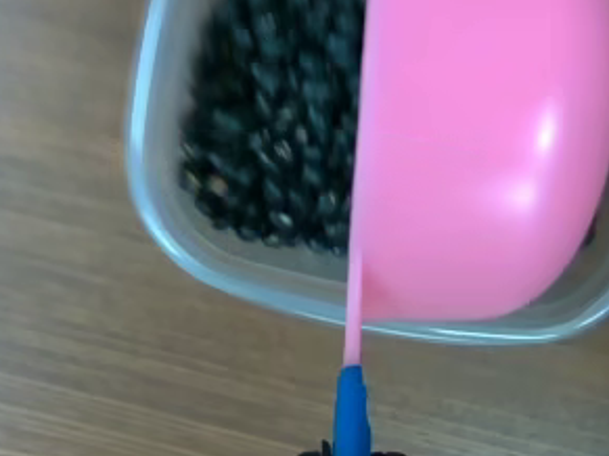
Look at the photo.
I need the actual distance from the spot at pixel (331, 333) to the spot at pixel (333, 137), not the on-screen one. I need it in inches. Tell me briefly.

Straight-line distance, the spot at pixel (331, 333) to the spot at pixel (333, 137): 3.8 inches.

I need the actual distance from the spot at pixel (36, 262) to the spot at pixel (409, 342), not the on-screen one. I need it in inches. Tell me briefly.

Straight-line distance, the spot at pixel (36, 262) to the spot at pixel (409, 342): 5.9 inches.

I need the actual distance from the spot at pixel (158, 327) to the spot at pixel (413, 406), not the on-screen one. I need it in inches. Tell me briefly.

Straight-line distance, the spot at pixel (158, 327) to the spot at pixel (413, 406): 4.3 inches.

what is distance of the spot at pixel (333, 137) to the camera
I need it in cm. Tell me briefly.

Seen from the camera, the spot at pixel (333, 137) lies at a depth of 21.3 centimetres.

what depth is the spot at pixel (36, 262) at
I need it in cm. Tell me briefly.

The range from the camera to the spot at pixel (36, 262) is 27.0 centimetres.

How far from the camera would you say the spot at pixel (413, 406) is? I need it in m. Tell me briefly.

The range from the camera to the spot at pixel (413, 406) is 0.282 metres.

